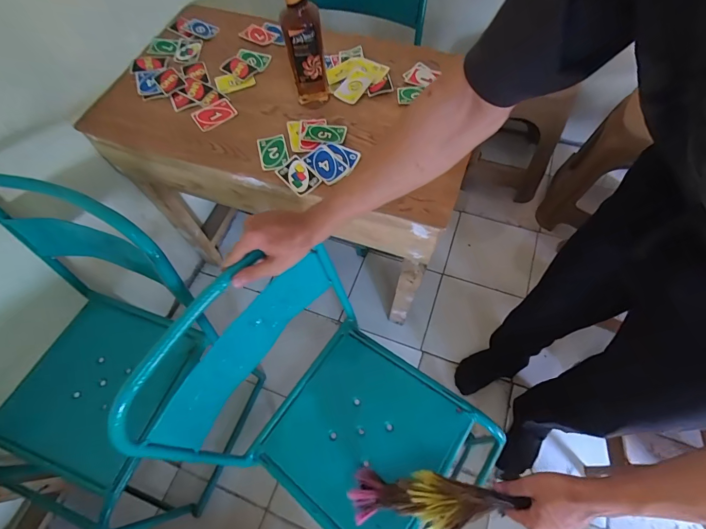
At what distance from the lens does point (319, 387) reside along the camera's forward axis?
74.8 cm

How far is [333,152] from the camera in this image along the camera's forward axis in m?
0.688

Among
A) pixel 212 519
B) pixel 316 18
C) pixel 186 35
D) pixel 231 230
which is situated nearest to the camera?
pixel 316 18

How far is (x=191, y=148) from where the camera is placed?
27.51 inches

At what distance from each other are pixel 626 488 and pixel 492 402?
691 mm

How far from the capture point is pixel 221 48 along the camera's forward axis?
2.708 ft

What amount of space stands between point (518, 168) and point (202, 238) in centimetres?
113.0

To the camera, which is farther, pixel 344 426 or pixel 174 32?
pixel 174 32

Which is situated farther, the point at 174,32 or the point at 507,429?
the point at 507,429

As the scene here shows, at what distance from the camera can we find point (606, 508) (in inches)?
16.86

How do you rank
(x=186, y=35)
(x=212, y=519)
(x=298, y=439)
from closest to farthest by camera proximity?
1. (x=298, y=439)
2. (x=186, y=35)
3. (x=212, y=519)

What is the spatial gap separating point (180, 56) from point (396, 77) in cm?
50.6

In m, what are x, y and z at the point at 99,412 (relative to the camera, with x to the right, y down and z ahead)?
(-0.526, 0.306, 0.727)

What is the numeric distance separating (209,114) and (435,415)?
773mm

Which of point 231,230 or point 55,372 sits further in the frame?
point 231,230

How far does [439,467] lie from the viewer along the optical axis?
2.191 ft

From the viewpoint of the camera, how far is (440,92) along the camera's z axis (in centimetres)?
33.6

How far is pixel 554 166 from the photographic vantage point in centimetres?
140.4

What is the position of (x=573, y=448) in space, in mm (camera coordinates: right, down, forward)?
(649, 542, 1033)

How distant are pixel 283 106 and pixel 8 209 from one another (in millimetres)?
573

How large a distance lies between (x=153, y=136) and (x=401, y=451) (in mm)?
796

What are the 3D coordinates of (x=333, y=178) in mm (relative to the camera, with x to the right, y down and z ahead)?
(-37, -164, 667)

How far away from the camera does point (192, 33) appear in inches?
33.21
